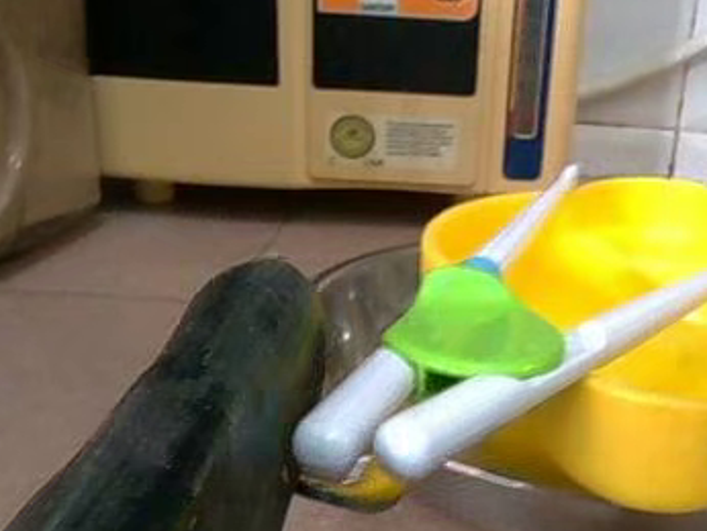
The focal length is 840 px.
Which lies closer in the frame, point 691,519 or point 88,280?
point 691,519

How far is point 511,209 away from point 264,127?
18.0 cm

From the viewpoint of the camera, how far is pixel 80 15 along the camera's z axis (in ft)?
1.127

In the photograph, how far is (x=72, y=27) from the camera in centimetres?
33.8

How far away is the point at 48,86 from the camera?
1.062 feet

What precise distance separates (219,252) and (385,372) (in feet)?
0.829

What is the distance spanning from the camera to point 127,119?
37.2 centimetres

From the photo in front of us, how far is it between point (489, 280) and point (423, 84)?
24.5 centimetres

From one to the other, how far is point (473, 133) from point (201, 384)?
0.302 m

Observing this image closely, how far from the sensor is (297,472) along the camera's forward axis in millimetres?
92

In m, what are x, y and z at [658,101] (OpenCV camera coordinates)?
(0.195, -0.106, 0.507)

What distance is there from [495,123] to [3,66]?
0.190 m

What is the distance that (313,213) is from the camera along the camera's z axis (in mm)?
403

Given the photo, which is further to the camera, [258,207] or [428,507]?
[258,207]

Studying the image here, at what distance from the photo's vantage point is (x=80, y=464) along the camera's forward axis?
0.222 ft

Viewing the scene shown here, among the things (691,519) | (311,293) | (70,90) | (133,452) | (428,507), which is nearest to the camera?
(133,452)

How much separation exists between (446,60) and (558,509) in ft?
0.806

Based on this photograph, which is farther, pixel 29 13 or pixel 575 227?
pixel 29 13

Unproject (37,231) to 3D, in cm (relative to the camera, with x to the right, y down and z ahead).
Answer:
(-11.7, -1.2, 33.1)

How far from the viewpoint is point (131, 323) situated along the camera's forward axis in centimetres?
28.0

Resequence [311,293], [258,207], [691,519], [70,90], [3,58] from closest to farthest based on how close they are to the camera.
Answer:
1. [311,293]
2. [691,519]
3. [3,58]
4. [70,90]
5. [258,207]

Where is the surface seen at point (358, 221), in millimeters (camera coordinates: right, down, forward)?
(3, -21, 392)

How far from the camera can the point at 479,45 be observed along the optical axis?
35.2cm
